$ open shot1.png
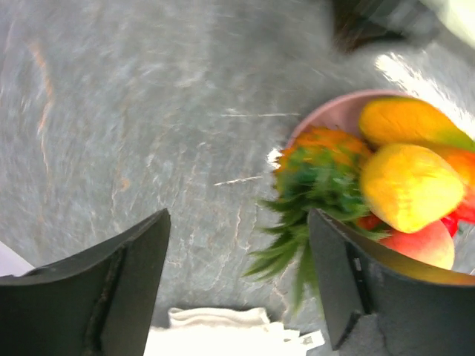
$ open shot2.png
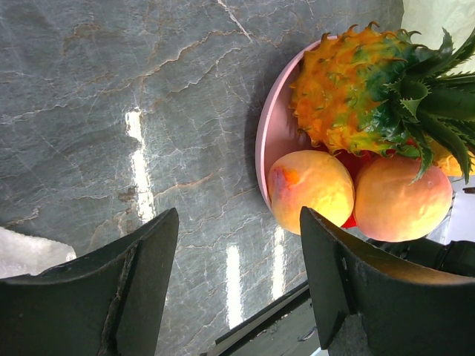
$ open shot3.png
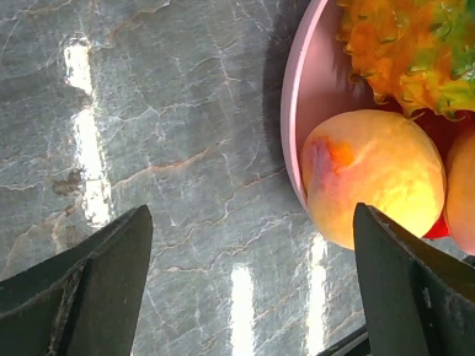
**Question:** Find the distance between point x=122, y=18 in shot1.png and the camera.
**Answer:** 34.9 centimetres

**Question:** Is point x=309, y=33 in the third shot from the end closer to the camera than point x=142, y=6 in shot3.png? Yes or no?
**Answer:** No

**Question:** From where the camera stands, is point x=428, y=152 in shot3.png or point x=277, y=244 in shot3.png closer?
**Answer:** Point x=428, y=152 in shot3.png

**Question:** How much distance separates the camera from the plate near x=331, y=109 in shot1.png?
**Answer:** 30.9 centimetres

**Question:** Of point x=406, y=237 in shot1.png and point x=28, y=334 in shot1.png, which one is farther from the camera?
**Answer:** Point x=406, y=237 in shot1.png

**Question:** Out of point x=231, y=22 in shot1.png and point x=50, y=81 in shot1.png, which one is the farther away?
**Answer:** Point x=50, y=81 in shot1.png

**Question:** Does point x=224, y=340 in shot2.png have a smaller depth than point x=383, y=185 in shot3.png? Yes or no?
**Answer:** No

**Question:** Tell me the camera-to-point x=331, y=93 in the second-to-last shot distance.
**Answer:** 21.2 centimetres

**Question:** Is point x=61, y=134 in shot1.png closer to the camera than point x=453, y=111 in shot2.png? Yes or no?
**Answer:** No

